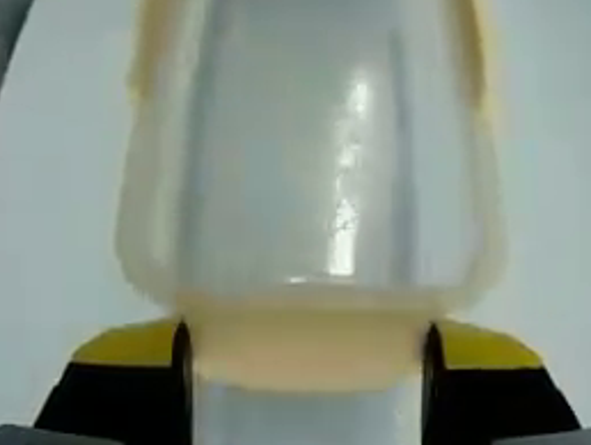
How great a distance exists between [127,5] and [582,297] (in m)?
0.31

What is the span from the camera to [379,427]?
21.2 centimetres

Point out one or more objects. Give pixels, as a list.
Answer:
- container [303, 104]

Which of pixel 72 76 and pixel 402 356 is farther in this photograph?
pixel 72 76

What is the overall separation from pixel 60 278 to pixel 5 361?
5.7 centimetres

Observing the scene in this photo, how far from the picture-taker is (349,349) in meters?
0.12

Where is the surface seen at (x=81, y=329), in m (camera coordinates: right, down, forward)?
(-0.103, 0.057, 0.220)

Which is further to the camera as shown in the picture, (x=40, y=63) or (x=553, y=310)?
(x=40, y=63)

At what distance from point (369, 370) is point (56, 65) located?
0.792ft

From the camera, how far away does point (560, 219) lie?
0.23 metres

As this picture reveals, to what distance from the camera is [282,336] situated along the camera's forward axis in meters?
0.12

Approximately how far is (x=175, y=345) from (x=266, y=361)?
0.094 feet

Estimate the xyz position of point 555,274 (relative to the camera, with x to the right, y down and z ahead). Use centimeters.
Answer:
(13.3, 3.3, 22.7)

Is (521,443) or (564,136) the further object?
(564,136)

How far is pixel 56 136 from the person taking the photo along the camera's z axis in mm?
241

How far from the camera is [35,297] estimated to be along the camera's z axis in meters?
0.22

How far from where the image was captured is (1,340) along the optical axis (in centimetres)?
21.7

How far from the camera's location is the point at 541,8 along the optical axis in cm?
26.3
